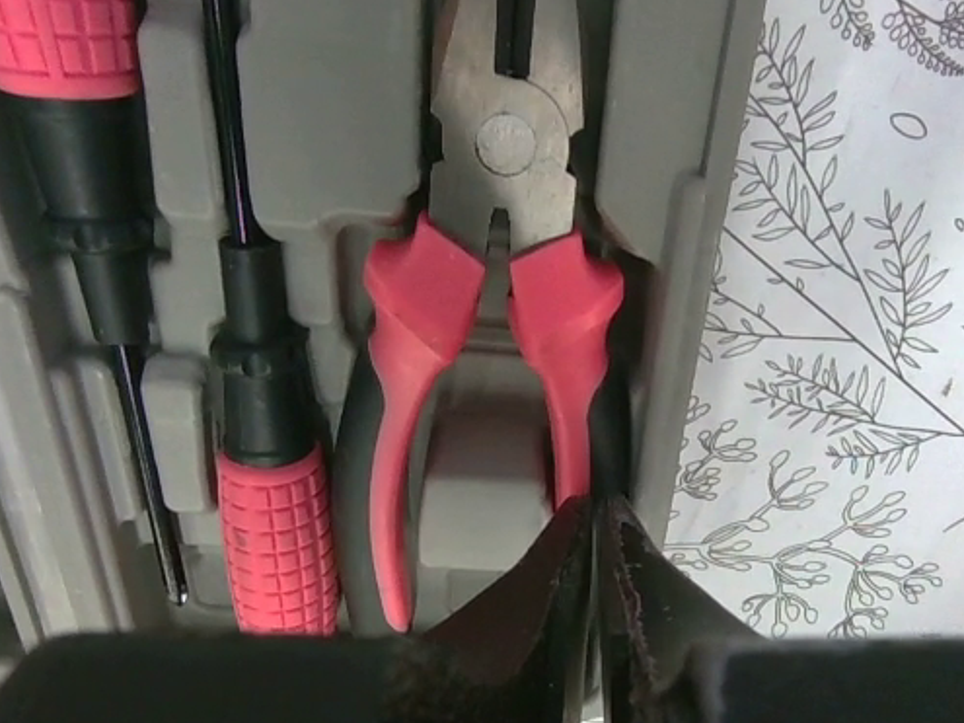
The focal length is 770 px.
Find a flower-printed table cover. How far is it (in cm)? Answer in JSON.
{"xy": [951, 404], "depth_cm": 17.5}
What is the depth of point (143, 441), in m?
0.15
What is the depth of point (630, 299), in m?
0.14
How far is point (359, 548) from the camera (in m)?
0.16
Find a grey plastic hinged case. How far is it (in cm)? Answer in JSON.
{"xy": [341, 10], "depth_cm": 11.2}
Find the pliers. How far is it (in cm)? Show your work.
Position in the image: (505, 84)
Edge pixels: (365, 286), (622, 280)
Span in the image = sqrt((622 - 365)^2 + (286 - 280)^2) = 257 px
True span ≈ 4.4 cm
Distance = focal length * true span / span in the image = 770 * 4.4 / 257 = 13.2 cm
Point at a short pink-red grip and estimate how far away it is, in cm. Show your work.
Position in the image: (271, 507)
Edge pixels: (224, 551), (330, 539)
Span in the image = sqrt((330 - 224)^2 + (551 - 539)^2) = 107 px
True span ≈ 2.1 cm
Distance = focal length * true span / span in the image = 770 * 2.1 / 107 = 15.1 cm
